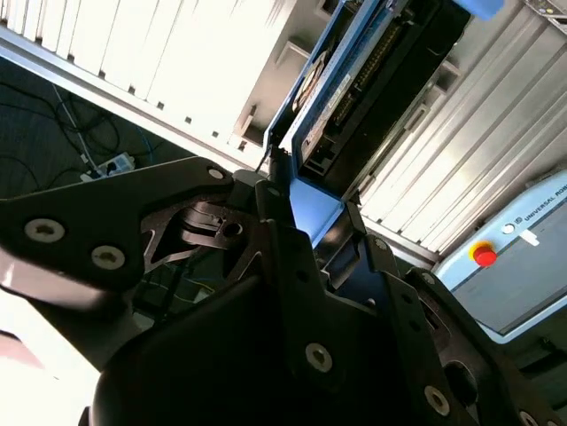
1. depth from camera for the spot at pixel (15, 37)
42.3 cm.
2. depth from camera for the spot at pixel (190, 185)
9.8 cm.
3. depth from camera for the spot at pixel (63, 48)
42.6 cm.
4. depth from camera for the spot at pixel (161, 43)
42.2 cm.
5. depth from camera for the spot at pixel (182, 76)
44.1 cm.
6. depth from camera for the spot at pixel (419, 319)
9.0 cm.
